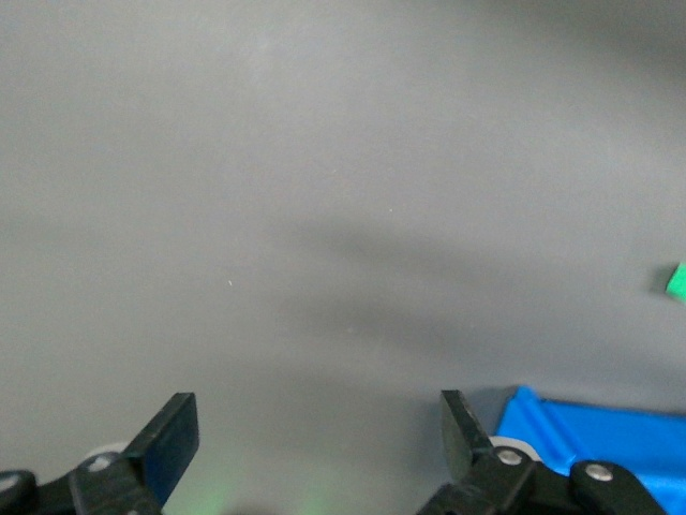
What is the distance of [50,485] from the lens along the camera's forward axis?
10.6 cm

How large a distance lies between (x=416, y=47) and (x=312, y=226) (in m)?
0.22

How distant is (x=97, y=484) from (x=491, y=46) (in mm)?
484

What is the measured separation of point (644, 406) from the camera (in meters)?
0.58

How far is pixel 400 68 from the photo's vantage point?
0.44m

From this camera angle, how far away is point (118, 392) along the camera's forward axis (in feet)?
1.80

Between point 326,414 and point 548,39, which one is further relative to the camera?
point 326,414

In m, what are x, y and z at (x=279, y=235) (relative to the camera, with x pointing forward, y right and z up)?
(0.490, -0.079, 0.031)

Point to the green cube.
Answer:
(676, 280)

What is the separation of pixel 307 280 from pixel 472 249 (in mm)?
204

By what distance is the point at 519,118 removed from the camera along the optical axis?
0.46 m

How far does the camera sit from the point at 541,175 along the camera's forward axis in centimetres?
47.6

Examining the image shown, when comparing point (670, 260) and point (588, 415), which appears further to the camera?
point (588, 415)

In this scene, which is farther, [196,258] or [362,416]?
[362,416]

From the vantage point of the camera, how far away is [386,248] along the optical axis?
49.9 centimetres

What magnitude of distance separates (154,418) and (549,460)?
47.5cm

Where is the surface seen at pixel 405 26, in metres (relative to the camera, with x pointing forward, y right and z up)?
(0.424, 0.061, 0.242)

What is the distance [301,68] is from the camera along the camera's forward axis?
0.43 meters
